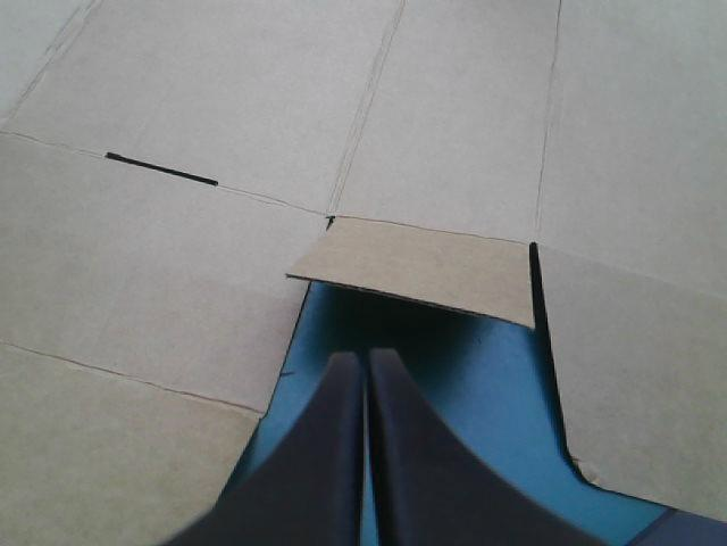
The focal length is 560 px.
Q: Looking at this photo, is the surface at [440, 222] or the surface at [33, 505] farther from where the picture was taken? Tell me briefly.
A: The surface at [440, 222], I'd say.
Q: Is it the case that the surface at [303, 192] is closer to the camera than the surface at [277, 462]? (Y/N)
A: N.
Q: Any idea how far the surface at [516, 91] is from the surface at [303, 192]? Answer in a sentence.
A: It's about 146 mm.
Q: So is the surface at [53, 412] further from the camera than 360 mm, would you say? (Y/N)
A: N.
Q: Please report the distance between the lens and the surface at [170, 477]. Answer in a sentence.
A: It's 220 mm away.
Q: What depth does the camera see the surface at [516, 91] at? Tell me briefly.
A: 335 mm, roughly.
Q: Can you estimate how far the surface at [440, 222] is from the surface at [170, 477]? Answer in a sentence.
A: I'd say 167 mm.
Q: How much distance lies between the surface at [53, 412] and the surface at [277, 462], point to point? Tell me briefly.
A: Estimated: 190 mm.
